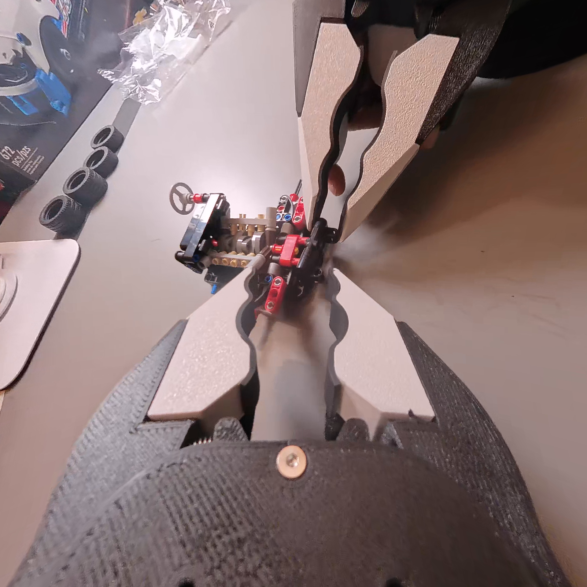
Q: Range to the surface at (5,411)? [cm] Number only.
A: 22.6
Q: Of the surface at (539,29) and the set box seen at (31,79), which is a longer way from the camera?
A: set box seen at (31,79)
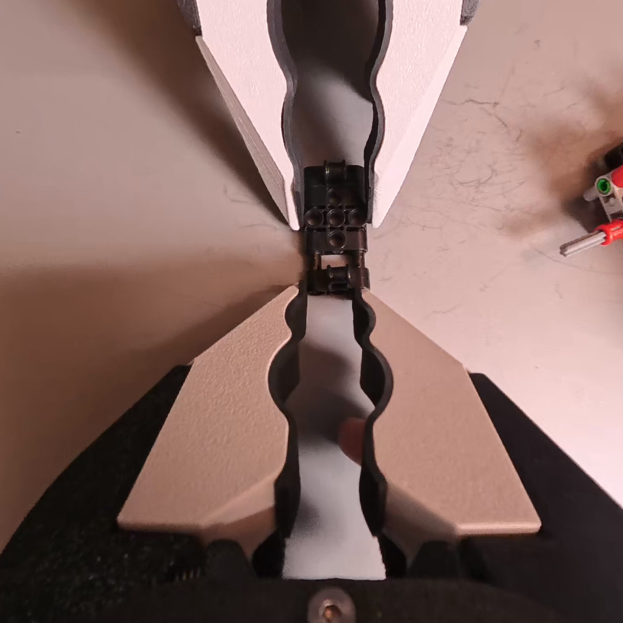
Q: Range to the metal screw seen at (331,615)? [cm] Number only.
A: 5.1
